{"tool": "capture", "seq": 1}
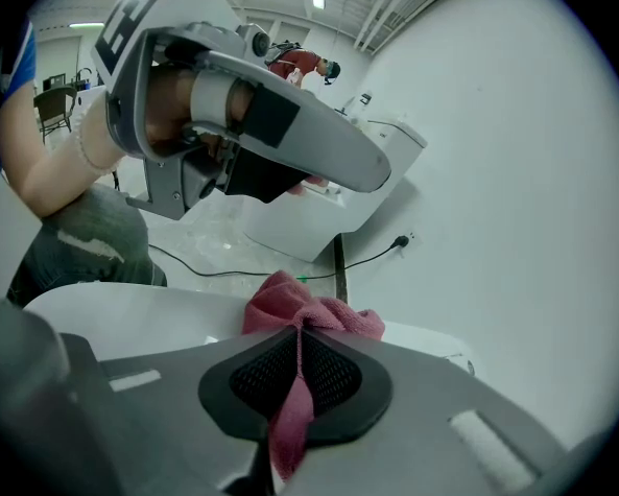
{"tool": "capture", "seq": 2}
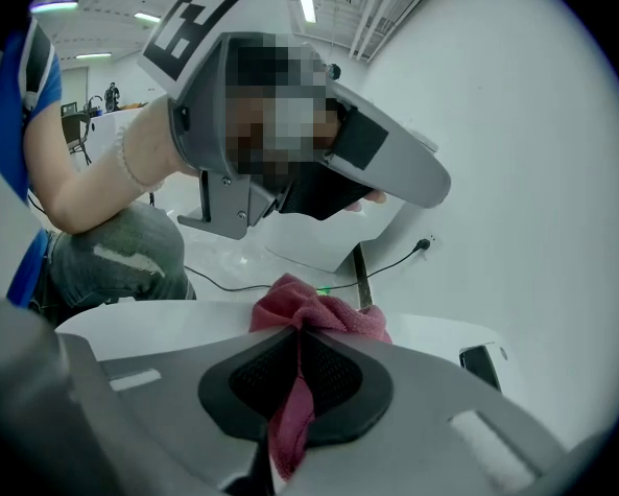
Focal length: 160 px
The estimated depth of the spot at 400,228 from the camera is 651 mm.
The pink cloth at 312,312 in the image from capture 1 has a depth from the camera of 93 mm.
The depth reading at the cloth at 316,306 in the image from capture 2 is 97 mm.
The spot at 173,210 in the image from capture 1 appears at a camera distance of 103 mm.
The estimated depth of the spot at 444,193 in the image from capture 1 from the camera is 394 mm.
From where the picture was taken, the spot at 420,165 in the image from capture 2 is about 76 mm away.
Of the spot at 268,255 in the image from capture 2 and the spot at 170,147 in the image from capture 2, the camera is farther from the spot at 268,255 in the image from capture 2.
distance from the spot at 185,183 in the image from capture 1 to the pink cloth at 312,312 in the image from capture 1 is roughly 132 mm
